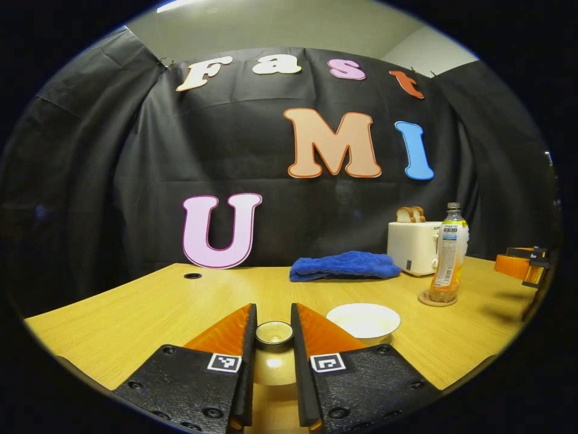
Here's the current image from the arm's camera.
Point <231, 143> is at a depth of 656 mm.
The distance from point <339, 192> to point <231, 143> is 450 mm.
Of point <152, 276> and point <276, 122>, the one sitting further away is point <276, 122>.
